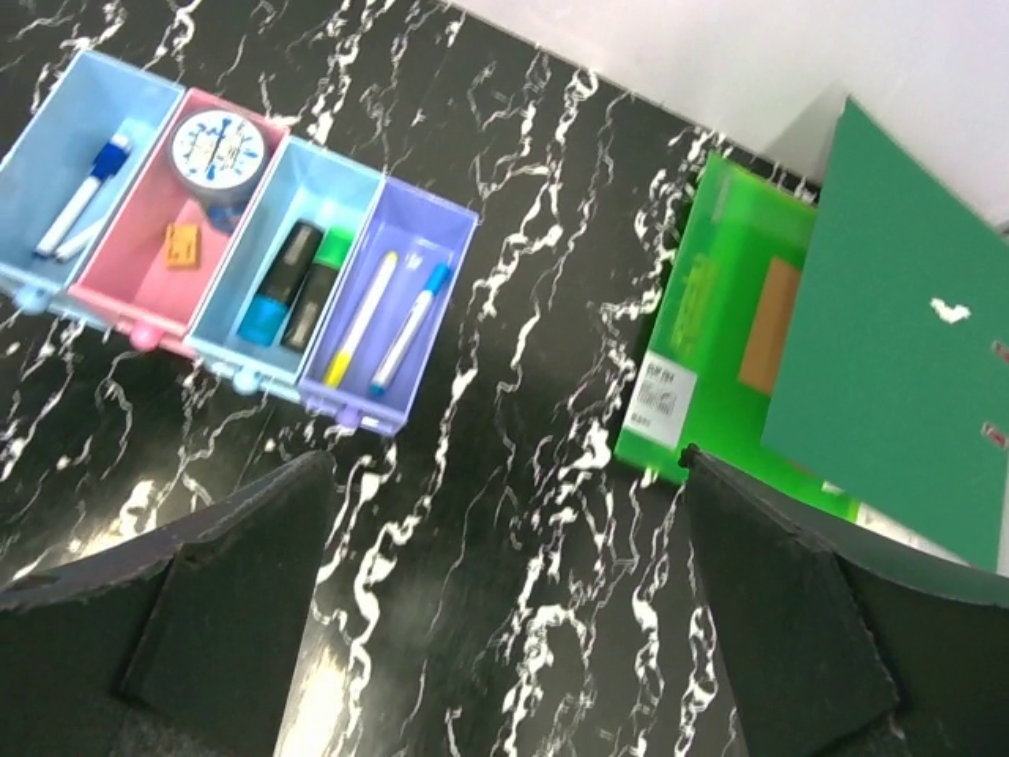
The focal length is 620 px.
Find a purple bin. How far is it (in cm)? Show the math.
Location: (415, 224)
Edge pixels: (343, 425), (428, 193)
Size in pixels = √((428 − 343)² + (425 − 193)²) = 247 px
Physical size ≈ 18.2 cm
Distance = focal length × physical size ÷ size in pixels = 620 × 18.2 ÷ 247 = 45.7 cm
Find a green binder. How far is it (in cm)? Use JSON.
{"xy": [891, 390], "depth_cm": 47.7}
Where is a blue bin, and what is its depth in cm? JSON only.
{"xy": [103, 98], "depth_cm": 45.4}
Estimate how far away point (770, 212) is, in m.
0.606
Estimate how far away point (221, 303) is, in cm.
43.2
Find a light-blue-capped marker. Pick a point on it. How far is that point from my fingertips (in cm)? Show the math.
Where the fingertips would meet: at (503, 466), depth ≈ 14.9 cm
Light-blue-capped marker: at (390, 363), depth ≈ 48.2 cm
Ahead = object depth − fingertip depth = 48.2 − 14.9 = 33.3 cm
Right of the fingertips ≈ -9.2 cm
Down from the fingertips ≈ -3.6 cm
Total distance = √(ahead² + right² + down²) = √(33.3² + (-9.2)² + (-3.6)²) = 34.7 cm
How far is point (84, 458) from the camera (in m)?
0.431
